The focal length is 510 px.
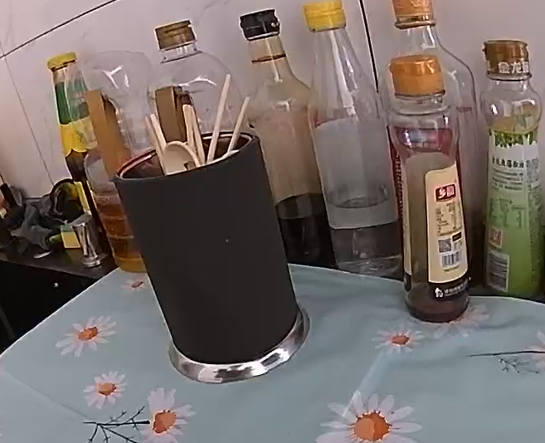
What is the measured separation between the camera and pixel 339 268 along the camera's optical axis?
1.579ft

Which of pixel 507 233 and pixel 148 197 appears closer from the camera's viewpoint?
pixel 148 197

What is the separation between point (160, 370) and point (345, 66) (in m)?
0.291

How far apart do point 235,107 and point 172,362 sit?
0.787 feet

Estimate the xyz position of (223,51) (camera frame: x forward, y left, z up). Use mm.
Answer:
(519, 48, 182)

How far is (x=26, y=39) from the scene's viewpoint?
2.242 feet

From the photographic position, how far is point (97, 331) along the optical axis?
1.564ft

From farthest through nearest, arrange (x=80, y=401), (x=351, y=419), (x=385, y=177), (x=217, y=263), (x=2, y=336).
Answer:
(x=2, y=336) > (x=385, y=177) > (x=80, y=401) > (x=217, y=263) > (x=351, y=419)

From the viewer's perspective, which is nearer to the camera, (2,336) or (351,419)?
(351,419)

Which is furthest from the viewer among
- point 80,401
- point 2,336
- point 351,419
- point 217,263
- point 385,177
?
point 2,336

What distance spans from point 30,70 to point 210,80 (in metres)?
0.422

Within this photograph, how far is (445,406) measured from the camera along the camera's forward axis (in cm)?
30.1

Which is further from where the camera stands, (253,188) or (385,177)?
(385,177)

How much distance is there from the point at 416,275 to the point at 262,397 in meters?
0.148

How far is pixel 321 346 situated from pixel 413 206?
0.420 feet

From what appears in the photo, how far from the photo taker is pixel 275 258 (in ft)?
1.225

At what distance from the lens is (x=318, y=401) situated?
32.9 centimetres

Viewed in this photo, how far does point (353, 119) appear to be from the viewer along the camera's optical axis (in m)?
0.409

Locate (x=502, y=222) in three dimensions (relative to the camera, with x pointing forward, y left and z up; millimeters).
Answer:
(370, -178, 6)

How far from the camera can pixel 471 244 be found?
0.417 metres

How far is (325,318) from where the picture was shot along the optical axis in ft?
1.368

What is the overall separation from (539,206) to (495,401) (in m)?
0.159

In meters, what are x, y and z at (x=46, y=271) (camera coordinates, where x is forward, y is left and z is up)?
(0.664, 0.316, -0.061)
